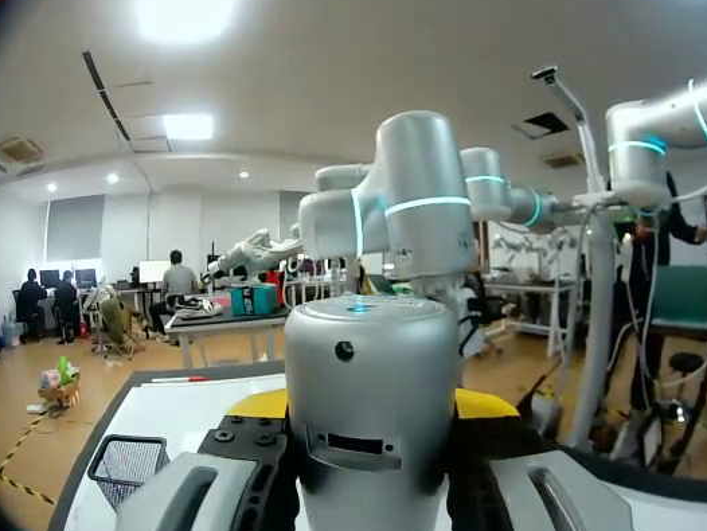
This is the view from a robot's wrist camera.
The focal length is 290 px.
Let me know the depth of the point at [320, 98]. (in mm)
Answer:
Roughly 2477 millimetres.
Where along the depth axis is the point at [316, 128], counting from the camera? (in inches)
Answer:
Estimated at 123.6 inches.
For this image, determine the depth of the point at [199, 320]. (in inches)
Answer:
The point at [199, 320] sits about 55.2 inches away.
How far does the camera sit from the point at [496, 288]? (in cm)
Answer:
The depth is 317.8 centimetres.
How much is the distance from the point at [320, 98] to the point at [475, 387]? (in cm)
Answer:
They're about 300.3 centimetres apart.
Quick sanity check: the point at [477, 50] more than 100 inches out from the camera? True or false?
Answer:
false
